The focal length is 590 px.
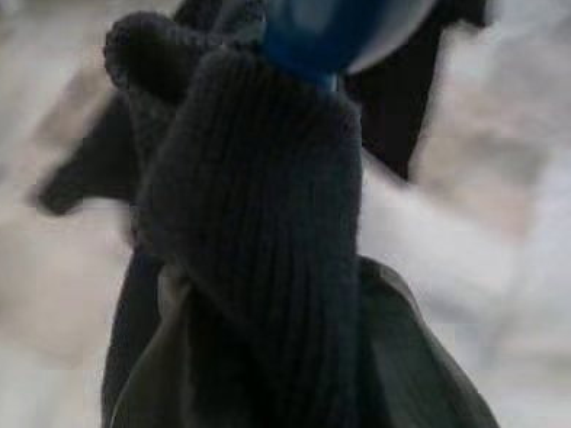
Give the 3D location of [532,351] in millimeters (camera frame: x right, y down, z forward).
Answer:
(357, 201, 899)

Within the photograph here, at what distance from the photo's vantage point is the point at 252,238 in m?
0.060

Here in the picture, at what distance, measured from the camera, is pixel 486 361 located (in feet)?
2.902

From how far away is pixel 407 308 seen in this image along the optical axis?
0.227 feet

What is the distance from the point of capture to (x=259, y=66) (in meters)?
0.062

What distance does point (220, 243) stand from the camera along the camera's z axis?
2.38 inches

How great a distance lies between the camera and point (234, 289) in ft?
0.197

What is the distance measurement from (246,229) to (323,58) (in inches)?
0.80

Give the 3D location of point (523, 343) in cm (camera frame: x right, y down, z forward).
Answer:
(34.7, 19.0, 90.5)

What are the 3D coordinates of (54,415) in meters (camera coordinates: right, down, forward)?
(-0.320, 0.280, 0.793)

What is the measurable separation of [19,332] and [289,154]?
0.904 m

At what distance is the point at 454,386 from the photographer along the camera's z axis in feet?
0.211

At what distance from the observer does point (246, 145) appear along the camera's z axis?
0.061m

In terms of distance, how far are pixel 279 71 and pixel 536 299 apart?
0.974 meters

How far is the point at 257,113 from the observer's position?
0.201ft

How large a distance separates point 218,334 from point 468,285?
944mm
